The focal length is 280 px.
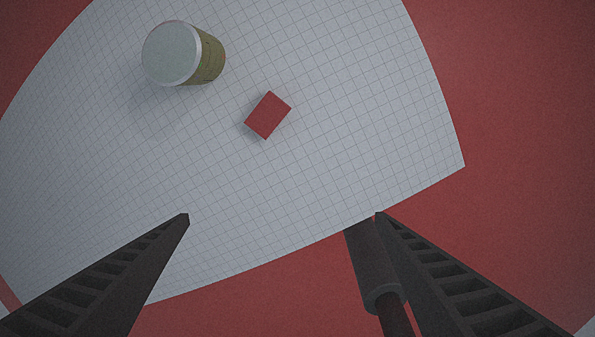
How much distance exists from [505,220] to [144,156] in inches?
74.81

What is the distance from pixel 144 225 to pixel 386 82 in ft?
1.525

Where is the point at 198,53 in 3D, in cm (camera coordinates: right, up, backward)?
(-10.2, 11.8, -25.7)

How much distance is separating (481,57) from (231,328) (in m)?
2.221

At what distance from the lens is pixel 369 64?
0.363m

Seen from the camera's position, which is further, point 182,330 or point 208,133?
point 182,330

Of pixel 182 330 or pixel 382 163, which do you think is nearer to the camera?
pixel 382 163

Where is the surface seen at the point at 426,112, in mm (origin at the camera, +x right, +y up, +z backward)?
(193, 84, -382)

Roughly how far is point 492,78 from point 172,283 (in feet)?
5.259

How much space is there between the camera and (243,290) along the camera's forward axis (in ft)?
5.021

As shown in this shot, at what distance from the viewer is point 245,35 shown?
35.0 centimetres

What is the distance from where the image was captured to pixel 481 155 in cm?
128.3

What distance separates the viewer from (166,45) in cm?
25.1

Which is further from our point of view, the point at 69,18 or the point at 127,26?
the point at 69,18

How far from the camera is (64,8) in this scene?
1.010m

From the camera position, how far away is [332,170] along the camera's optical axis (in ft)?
1.341

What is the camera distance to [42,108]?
0.370 metres
